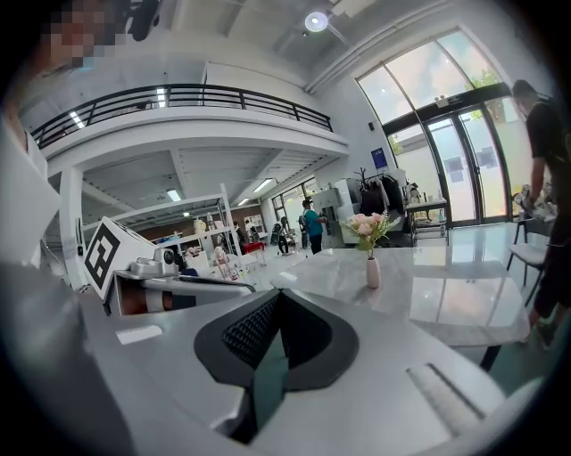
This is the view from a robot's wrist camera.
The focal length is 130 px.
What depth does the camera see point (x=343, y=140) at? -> 3.12 meters
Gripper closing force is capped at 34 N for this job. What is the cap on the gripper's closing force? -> 34 N
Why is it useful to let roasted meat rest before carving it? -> Resting lets the juices settle back through the meat, so less runs out when it is cut.
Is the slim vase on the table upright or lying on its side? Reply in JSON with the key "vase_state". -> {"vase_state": "upright"}
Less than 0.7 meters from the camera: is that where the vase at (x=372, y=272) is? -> yes
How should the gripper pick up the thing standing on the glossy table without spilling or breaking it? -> Grip the vase gently around its body and keep it upright while lifting slowly.
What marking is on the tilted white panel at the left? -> It has a bold black-and-white square marker pattern, like a printed tracking tag.
